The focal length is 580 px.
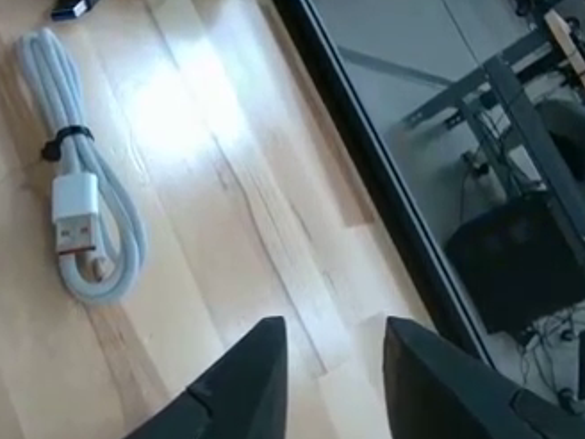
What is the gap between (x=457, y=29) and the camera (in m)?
4.315

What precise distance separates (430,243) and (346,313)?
114 mm

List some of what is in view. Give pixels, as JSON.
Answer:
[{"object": "coiled white USB cable", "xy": [90, 198]}]

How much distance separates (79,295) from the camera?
7.52 inches

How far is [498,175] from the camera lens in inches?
112.32

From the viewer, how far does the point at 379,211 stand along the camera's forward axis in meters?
0.398

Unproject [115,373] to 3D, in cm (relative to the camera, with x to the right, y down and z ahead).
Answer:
(-6.0, 5.2, 19.3)

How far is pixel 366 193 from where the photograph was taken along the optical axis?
0.397 meters

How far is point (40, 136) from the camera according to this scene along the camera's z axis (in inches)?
8.56

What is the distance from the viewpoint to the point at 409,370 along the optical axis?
9.3cm

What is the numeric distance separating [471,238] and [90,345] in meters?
2.438

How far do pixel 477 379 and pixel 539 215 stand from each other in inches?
96.21

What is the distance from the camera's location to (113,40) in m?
0.276

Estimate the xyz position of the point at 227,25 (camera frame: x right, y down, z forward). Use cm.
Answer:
(-4.0, -11.9, 36.2)

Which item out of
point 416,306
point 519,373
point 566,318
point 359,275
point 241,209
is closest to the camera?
point 241,209

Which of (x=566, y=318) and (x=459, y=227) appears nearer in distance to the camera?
(x=459, y=227)

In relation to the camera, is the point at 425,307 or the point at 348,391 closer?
the point at 348,391

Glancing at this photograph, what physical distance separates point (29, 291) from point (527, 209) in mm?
2398
